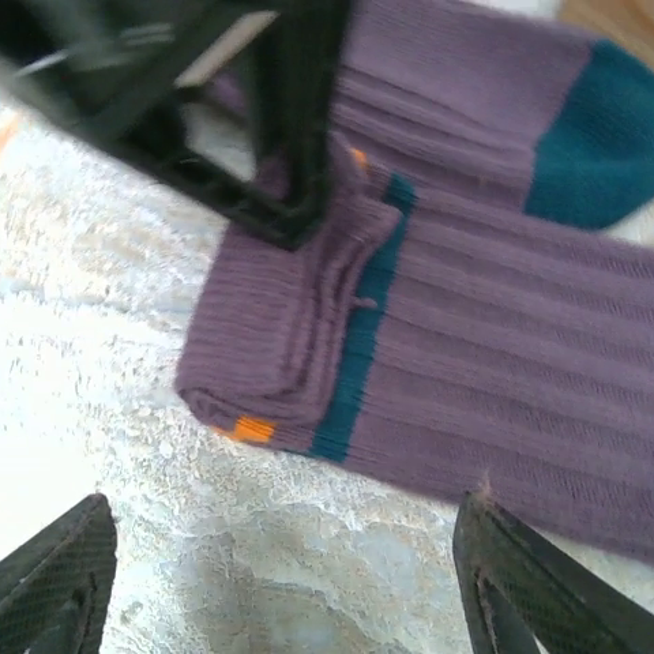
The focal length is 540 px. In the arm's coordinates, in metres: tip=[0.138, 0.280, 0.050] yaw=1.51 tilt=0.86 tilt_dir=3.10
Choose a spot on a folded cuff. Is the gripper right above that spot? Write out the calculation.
Folded cuff: at (288, 329)
Going straight down, the gripper lands at: (288, 532)
Offset right in the image: about 0.001 m
Offset up in the image: about 0.047 m
Image right, in the arm's axes = (cos(yaw), sin(yaw)) = (cos(1.51), sin(1.51)) = (0.061, 0.998)
Image up, in the arm's axes = (-sin(yaw), cos(yaw)) = (-0.998, 0.061)
Move = offset right * image right + offset up * image up = 0.001 * (0.061, 0.998) + 0.047 * (-0.998, 0.061) = (-0.047, 0.004) m
Target = tip + move = (0.138, 0.280) + (-0.047, 0.004) = (0.091, 0.284) m
Length of the move = sqrt((-0.047)^2 + 0.004^2) = 0.047 m
Lined up (within 0.02 m)? 0.047 >= 0.02, so no
